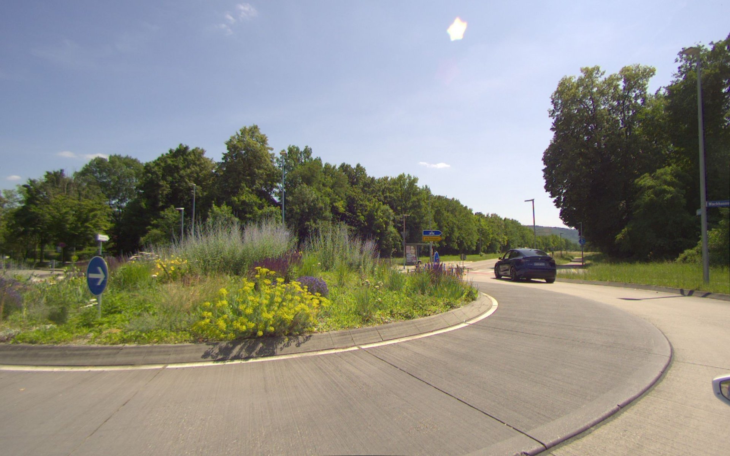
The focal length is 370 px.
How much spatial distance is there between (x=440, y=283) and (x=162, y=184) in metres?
53.3

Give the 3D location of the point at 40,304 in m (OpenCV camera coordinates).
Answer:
(-5.46, 1.19, 6.23)

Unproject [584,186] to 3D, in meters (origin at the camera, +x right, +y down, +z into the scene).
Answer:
(23.49, -4.61, 40.49)

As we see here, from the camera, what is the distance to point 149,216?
167 ft

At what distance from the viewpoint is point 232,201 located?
48.9m

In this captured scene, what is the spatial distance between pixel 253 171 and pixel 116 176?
30.9 meters

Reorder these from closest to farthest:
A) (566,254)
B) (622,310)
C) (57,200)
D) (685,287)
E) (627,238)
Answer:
(622,310) < (685,287) < (627,238) < (57,200) < (566,254)

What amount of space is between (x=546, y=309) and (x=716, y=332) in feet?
8.76

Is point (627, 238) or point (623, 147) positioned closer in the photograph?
point (627, 238)

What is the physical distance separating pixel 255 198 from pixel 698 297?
4417 centimetres

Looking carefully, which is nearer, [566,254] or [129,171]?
[129,171]

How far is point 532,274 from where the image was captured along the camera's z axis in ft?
55.8

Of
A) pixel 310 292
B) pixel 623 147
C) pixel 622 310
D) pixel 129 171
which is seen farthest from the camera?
pixel 129 171

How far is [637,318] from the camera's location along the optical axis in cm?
731

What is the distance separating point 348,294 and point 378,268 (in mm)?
3333

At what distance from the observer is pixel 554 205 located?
45.4m

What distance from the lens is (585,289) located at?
40.9ft

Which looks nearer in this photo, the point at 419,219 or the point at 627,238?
the point at 627,238

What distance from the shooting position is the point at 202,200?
49.0 m

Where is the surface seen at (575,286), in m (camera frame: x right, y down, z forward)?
(7.58, 1.96, 13.65)

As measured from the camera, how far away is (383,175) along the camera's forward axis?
74206 millimetres

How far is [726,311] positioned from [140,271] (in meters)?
13.4

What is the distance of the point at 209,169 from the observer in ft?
169
